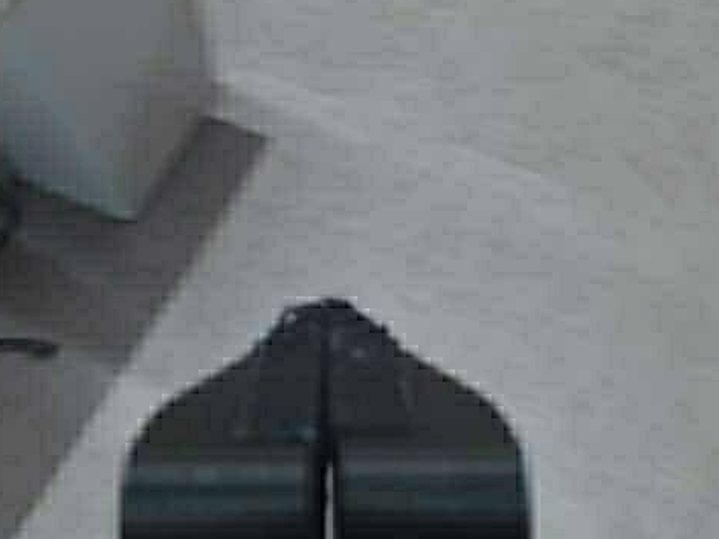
Estimate the distance that separates the spot at pixel [718, 3] and the spot at pixel [620, 180]. (in m) About 0.35 m.
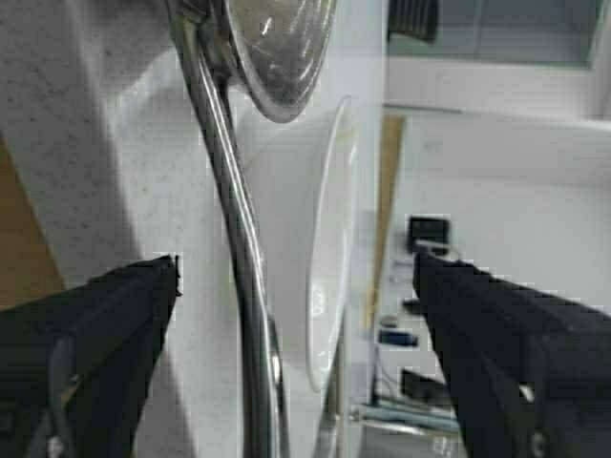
Estimate the distance that separates the spot at pixel [444, 356] and the spot at pixel [226, 42]. (in m) About 0.10 m.
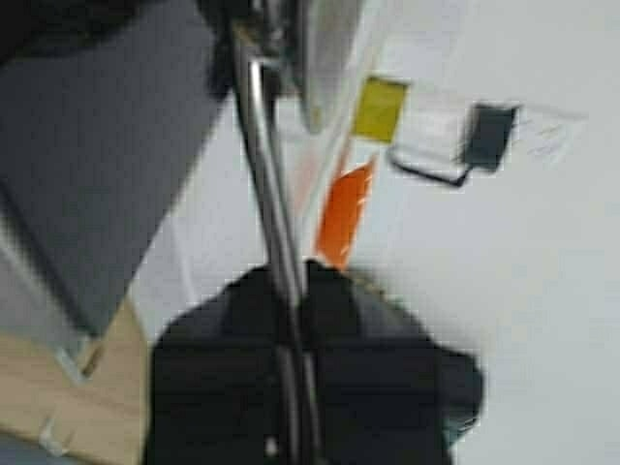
Estimate the distance that separates the spot at pixel [98, 37] and the spot at pixel [493, 142]. (in m) About 0.65 m.
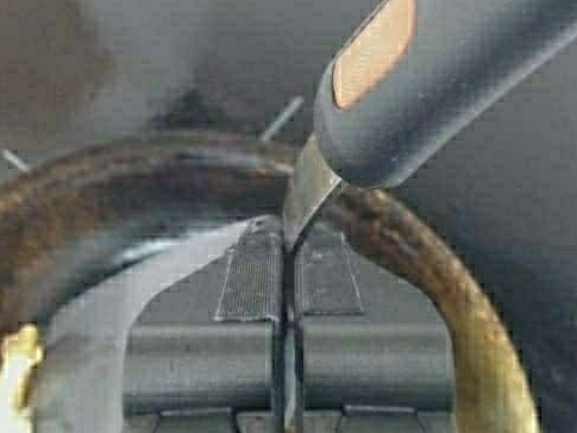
Estimate the distance that separates the spot at pixel [44, 101] and the spot at pixel [42, 20]. (in m) About 0.05 m.
